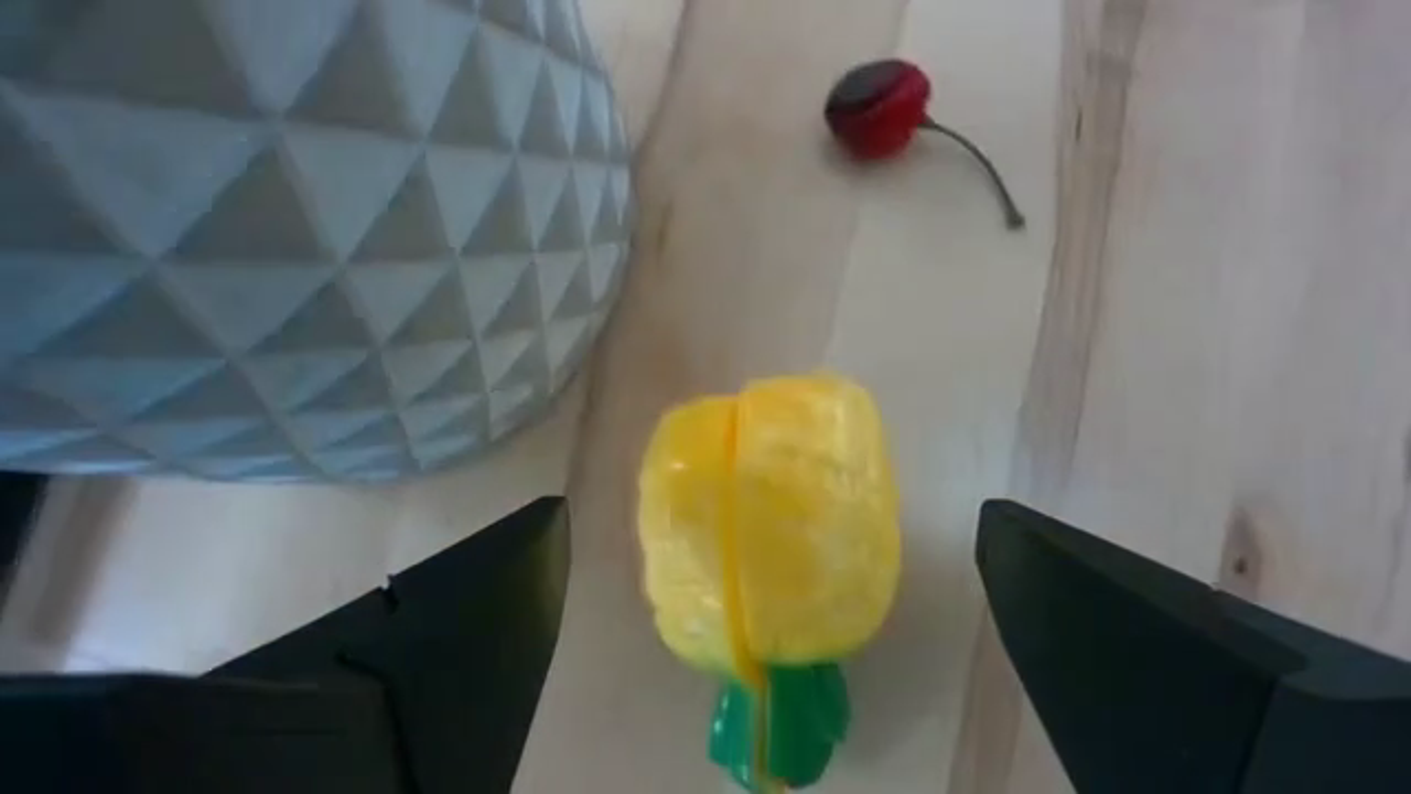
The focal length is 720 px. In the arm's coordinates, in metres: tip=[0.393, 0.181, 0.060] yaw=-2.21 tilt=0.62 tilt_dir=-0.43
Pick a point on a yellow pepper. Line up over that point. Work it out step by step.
Yellow pepper: pixel (768, 541)
Going straight down, the gripper lands at: (780, 530)
Offset right in the image ~ -0.002 m
Offset up in the image ~ -0.001 m
Image right, in the arm's axes = (cos(yaw), sin(yaw)) = (cos(-2.21), sin(-2.21)) = (-0.597, -0.803)
Image up, in the arm's axes = (-sin(yaw), cos(yaw)) = (0.803, -0.597)
Move = offset right * image right + offset up * image up = -0.002 * (-0.597, -0.803) + (-0.001) * (0.803, -0.597) = (0.000, 0.002) m
New position = tip + move = (0.393, 0.181) + (0.000, 0.002) = (0.393, 0.183) m
Distance to move = sqrt(0.000**2 + 0.002**2) = 0.002 m
Lined up already (within 0.02 m)? 0.002 < 0.02, so yes
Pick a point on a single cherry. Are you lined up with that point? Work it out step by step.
Single cherry: pixel (880, 109)
Going straight down, the gripper lands at: (780, 530)
Offset right in the image ~ 0.024 m
Offset up in the image ~ 0.092 m
Image right, in the arm's axes = (cos(yaw), sin(yaw)) = (cos(-2.21), sin(-2.21)) = (-0.597, -0.803)
Image up, in the arm's axes = (-sin(yaw), cos(yaw)) = (0.803, -0.597)
Move = offset right * image right + offset up * image up = 0.024 * (-0.597, -0.803) + 0.092 * (0.803, -0.597) = (0.060, -0.074) m
New position = tip + move = (0.393, 0.181) + (0.060, -0.074) = (0.453, 0.107) m
Distance to move = sqrt(0.060**2 + (-0.074)**2) = 0.095 m
Lined up (within 0.02 m)? 0.095 >= 0.02, so no
